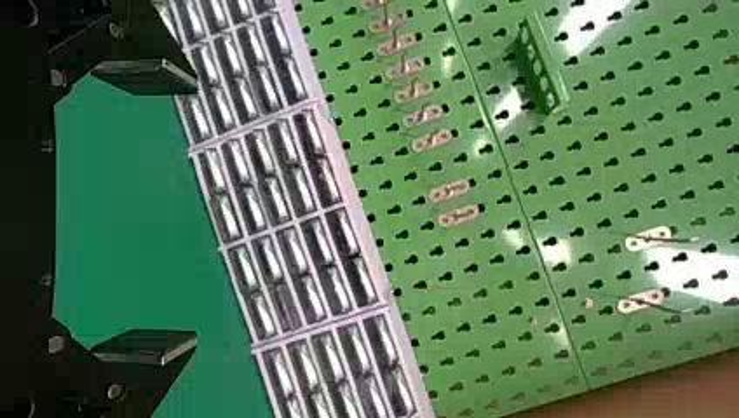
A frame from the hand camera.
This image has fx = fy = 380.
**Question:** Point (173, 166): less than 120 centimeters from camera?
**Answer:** Yep.

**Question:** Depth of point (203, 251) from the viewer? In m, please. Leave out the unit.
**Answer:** 0.555

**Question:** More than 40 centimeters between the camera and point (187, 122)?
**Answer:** Yep.

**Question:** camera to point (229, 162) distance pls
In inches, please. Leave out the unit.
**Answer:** 23.4

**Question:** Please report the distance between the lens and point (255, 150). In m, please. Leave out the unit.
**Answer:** 0.593

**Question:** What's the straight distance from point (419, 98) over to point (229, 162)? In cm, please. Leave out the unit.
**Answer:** 36.5

